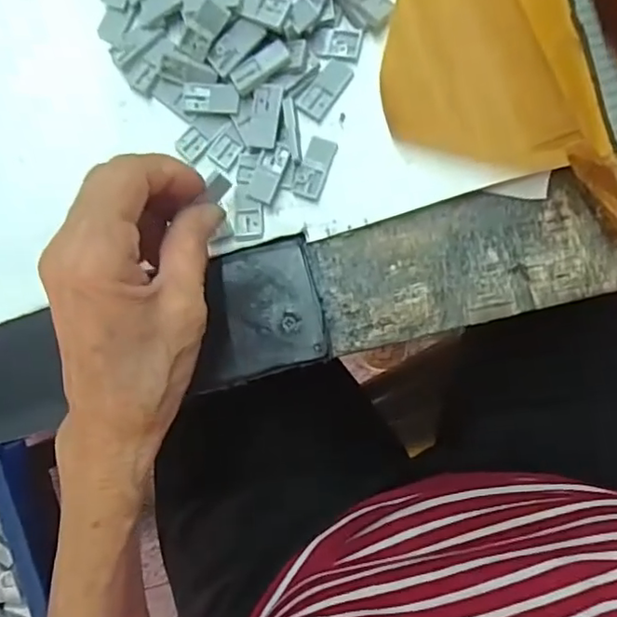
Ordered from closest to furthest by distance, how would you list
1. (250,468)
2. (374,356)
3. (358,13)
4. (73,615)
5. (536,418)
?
1. (73,615)
2. (358,13)
3. (536,418)
4. (250,468)
5. (374,356)

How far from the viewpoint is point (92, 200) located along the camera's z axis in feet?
0.693

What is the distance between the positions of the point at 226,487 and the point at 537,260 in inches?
9.30

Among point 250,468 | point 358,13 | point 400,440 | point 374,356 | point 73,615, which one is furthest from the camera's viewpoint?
point 374,356

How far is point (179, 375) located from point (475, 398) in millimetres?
244

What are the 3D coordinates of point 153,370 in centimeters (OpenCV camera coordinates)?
(-5.7, 2.3, 21.2)

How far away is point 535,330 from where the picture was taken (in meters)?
0.367

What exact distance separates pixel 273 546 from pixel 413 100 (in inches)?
11.18

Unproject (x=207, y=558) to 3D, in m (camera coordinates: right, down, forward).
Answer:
(-0.069, 0.168, 0.386)

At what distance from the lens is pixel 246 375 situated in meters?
0.276

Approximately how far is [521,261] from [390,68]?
10.6 centimetres

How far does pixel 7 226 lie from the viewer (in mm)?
296

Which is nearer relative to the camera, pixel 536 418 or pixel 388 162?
pixel 388 162

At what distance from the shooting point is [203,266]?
23.9 centimetres

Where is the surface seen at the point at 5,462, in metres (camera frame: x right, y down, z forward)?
(-0.211, 0.108, 0.389)

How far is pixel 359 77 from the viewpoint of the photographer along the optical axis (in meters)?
0.287

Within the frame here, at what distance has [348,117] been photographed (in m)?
0.287

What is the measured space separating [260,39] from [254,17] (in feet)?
0.033

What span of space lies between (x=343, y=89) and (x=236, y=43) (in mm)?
54

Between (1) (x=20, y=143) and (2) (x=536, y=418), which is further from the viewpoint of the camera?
(2) (x=536, y=418)

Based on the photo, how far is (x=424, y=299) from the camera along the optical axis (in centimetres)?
28.9

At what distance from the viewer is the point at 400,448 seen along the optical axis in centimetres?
47.9

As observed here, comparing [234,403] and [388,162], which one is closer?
[388,162]
